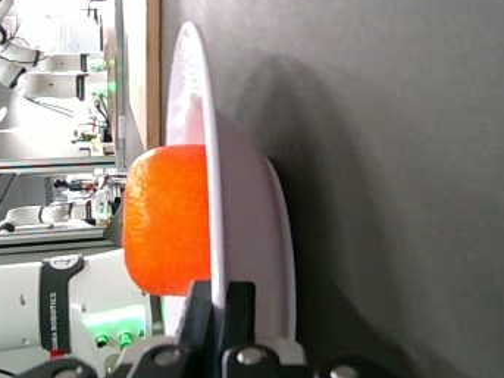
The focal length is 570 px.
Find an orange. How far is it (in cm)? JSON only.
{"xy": [166, 249], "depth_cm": 21.9}
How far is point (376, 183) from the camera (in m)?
0.154
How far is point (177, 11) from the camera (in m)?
0.493
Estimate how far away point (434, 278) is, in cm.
12.9
